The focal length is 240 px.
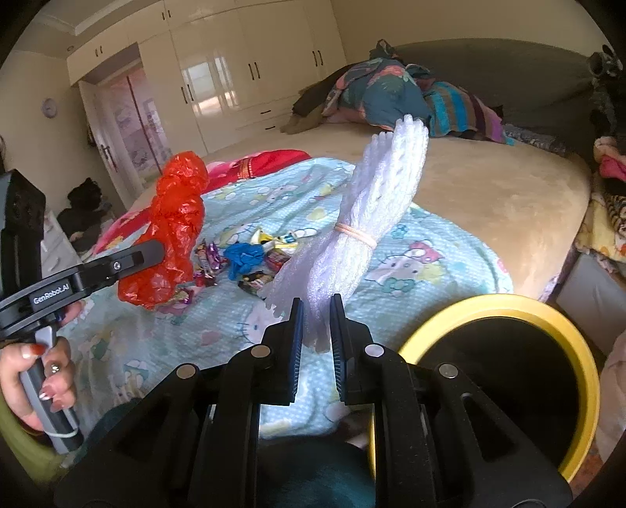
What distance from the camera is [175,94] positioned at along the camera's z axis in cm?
194.2

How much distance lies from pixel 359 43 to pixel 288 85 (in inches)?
40.22

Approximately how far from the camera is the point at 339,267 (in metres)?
0.12

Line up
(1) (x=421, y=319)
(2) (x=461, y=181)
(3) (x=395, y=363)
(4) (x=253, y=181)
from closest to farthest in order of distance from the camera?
1. (3) (x=395, y=363)
2. (1) (x=421, y=319)
3. (2) (x=461, y=181)
4. (4) (x=253, y=181)

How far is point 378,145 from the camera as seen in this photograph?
13.1cm

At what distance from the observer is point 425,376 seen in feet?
0.22

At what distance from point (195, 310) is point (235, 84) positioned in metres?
2.77

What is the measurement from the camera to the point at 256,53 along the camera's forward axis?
6.656ft

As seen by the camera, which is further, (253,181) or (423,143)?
(253,181)

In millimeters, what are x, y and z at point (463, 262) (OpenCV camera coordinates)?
(218, 19, 300)

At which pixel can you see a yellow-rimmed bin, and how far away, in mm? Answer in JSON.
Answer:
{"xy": [505, 305], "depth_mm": 205}

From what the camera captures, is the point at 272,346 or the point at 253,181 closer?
the point at 272,346

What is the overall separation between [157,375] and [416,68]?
1.69 meters

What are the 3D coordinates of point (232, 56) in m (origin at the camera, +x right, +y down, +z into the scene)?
(-0.901, -2.166, 1.954)

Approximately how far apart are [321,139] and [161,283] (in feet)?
3.88

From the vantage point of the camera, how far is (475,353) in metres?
0.21

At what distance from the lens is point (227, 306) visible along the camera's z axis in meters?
0.32

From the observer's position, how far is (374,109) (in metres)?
0.87
